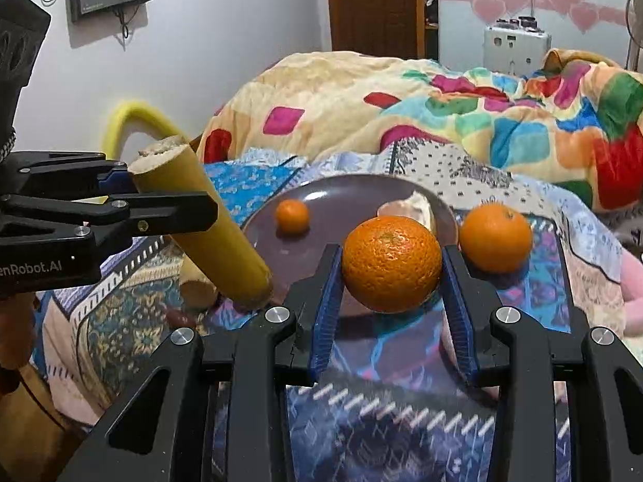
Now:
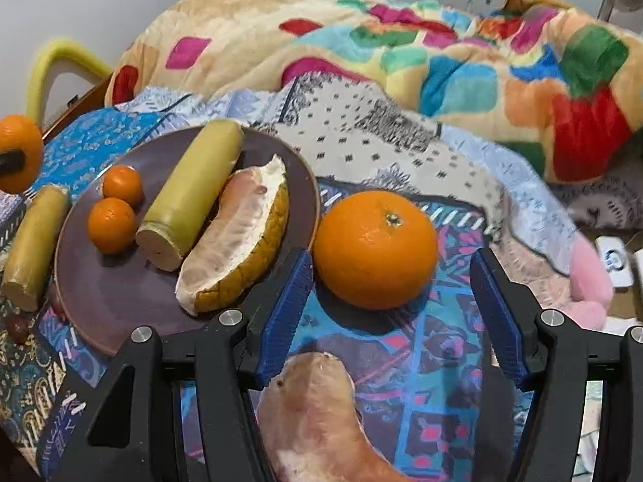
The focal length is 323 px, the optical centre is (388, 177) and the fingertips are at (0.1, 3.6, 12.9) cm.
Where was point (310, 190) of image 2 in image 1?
[445, 212]
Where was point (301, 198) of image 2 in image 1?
[442, 217]
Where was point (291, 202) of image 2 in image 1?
[436, 219]
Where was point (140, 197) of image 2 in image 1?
[309, 222]
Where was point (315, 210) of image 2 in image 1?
[453, 223]
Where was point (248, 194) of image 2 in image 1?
[408, 213]
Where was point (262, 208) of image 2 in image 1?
[423, 221]
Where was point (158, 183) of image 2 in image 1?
[326, 211]
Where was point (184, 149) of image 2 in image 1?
[345, 188]
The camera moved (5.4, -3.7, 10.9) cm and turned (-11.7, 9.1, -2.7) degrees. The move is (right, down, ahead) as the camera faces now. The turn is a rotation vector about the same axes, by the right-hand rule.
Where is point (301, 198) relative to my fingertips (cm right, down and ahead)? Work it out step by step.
In image 1: (442, 217)
Lens distortion: small
Without the rotation = (442, 217) rotated by (11.7, -9.1, 2.7) degrees = (390, 152)
Shift in x = 390 − 301 = 89 px
Pixels from centre = 390 − 388 = 2 px
Depth = (focal length × move right − pixels from centre × move ahead) / shift = (323 × 5.4 − 2 × 10.9) / 89 = (1744.2 − 21.8) / 89 = 1722.4 / 89 = 19.4 cm
Right of the camera ≈ -5.4 cm
Down from the camera ≈ 1.3 cm
Offset = (right, down, depth) − fingertips = (-5.4, 1.3, 19.4) − (0.1, 3.6, 12.9) = (-5.5, -2.3, 6.5) cm
Would closing now pinch that exact spot? no
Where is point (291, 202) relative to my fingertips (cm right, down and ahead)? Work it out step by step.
In image 1: (436, 219)
Lens distortion: small
Without the rotation = (436, 219) rotated by (11.7, -9.1, 2.7) degrees = (384, 154)
Shift in x = 384 − 291 = 93 px
Pixels from centre = 384 − 388 = -4 px
Depth = (focal length × move right − pixels from centre × move ahead) / shift = (323 × 5.4 − (-4) × 10.9) / 93 = (1744.2 − (-43.6)) / 93 = 1787.8 / 93 = 19.2 cm
Right of the camera ≈ -5.9 cm
Down from the camera ≈ 1.6 cm
Offset = (right, down, depth) − fingertips = (-5.9, 1.6, 19.2) − (0.1, 3.6, 12.9) = (-6.0, -2.0, 6.3) cm
Would closing now pinch that exact spot? no
